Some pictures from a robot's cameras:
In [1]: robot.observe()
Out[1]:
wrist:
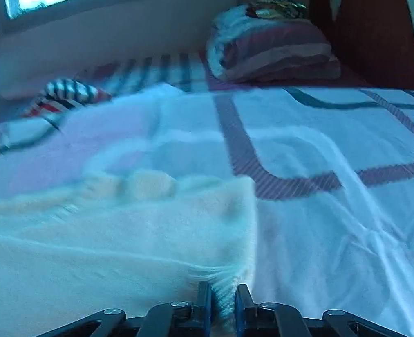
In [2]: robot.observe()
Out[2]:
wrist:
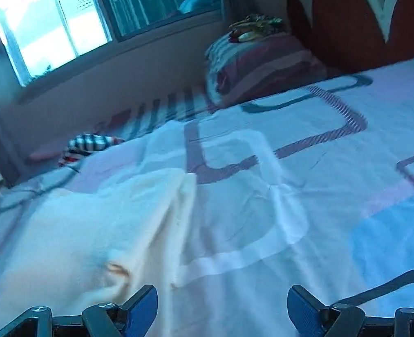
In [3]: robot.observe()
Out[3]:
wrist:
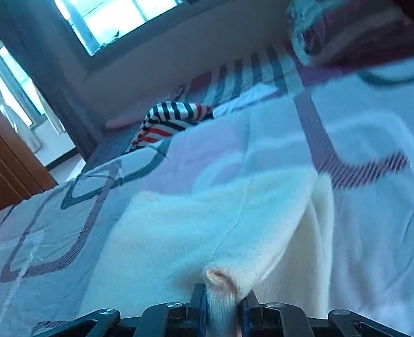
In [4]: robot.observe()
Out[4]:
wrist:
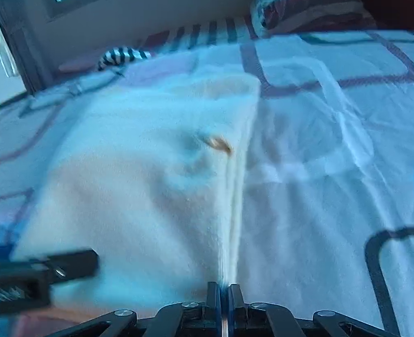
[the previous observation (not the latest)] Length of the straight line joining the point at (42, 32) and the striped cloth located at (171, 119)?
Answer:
about 162.9 centimeters
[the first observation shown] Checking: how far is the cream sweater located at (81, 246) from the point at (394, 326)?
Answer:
about 20.4 centimeters
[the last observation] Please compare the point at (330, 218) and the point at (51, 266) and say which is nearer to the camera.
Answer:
the point at (51, 266)
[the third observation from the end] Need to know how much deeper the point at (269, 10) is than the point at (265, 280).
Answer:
about 159.6 centimeters
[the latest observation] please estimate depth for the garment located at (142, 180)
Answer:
about 21.4 centimeters
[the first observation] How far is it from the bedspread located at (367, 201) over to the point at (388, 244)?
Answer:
about 4.6 centimeters
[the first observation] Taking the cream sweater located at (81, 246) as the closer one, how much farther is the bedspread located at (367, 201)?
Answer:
about 3.3 centimeters
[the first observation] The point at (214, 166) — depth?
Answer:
about 27.3 centimeters
